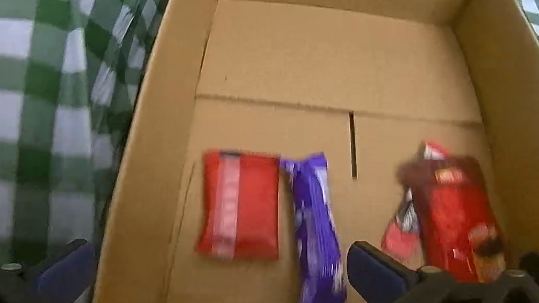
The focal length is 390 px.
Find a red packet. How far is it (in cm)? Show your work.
Pixel: (239, 206)
Opposite edges: (203, 204), (278, 209)
Size in pixels = sqrt((278 - 203)^2 + (209 - 204)^2) = 75 px
Actual size: about 5.4 cm
Distance from the camera = focal length * actual size / size in pixels = 390 * 5.4 / 75 = 28.1 cm
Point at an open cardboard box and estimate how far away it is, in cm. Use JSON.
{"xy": [532, 93], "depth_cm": 22.9}
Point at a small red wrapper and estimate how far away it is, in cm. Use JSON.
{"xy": [401, 234], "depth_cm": 25.9}
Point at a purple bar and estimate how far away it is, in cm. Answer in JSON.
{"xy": [315, 234], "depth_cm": 24.4}
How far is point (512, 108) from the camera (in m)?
0.256
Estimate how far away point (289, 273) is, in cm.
25.6
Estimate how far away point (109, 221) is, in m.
0.176
